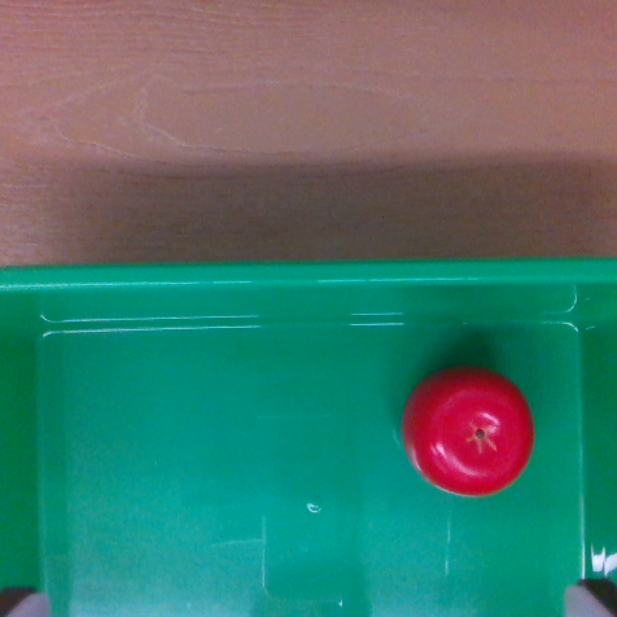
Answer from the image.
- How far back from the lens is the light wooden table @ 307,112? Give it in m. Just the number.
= 0.504
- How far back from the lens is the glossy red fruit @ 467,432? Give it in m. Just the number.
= 0.437
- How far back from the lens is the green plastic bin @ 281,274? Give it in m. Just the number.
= 0.376
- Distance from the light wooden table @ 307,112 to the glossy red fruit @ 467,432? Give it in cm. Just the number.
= 22.3
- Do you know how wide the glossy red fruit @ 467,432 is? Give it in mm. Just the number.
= 72
